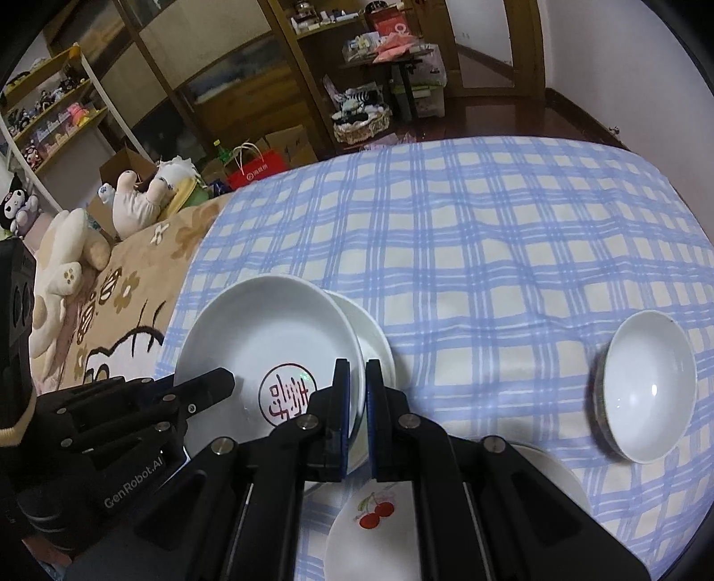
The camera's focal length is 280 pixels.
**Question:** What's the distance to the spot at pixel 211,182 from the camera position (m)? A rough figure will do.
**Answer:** 1.00 metres.

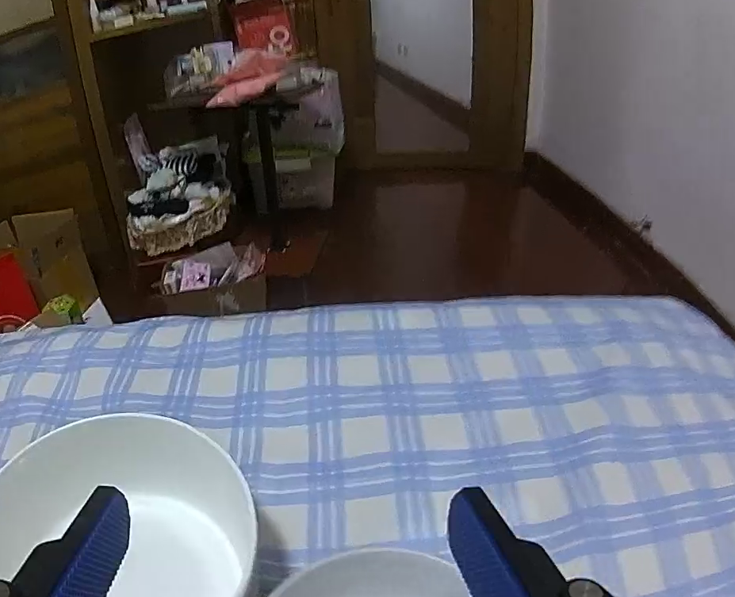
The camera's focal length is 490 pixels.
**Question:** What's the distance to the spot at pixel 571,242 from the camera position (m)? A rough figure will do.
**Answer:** 1.59 metres.

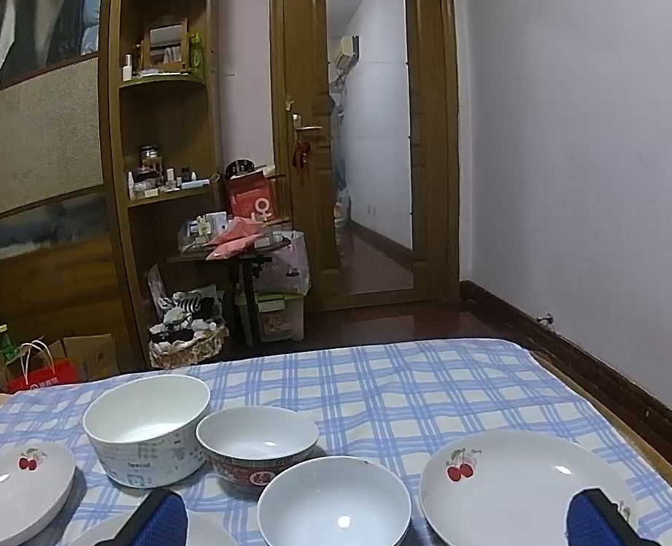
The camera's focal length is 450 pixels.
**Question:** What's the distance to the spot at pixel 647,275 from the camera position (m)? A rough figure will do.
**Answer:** 1.10 metres.

